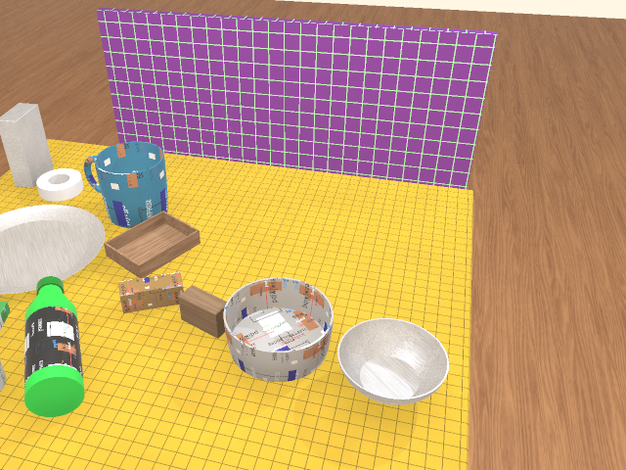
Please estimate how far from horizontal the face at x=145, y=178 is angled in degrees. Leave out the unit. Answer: 89
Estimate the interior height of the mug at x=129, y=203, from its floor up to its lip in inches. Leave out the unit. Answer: 3.3
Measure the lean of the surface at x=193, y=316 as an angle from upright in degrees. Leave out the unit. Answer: 0
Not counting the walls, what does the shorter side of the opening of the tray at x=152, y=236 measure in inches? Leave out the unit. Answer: 2.7
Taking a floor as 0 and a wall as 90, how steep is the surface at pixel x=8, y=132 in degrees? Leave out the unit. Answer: 90
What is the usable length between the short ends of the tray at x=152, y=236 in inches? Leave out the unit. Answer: 3.8
